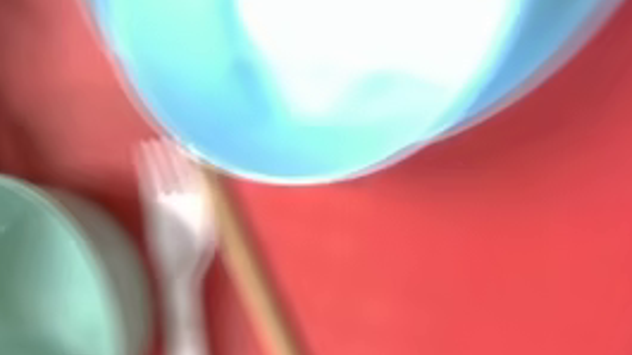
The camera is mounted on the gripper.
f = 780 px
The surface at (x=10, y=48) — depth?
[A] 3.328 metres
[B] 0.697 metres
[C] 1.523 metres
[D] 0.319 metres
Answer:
D
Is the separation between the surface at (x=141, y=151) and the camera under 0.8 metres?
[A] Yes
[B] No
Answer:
A
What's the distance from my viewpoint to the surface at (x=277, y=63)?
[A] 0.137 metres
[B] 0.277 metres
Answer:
B
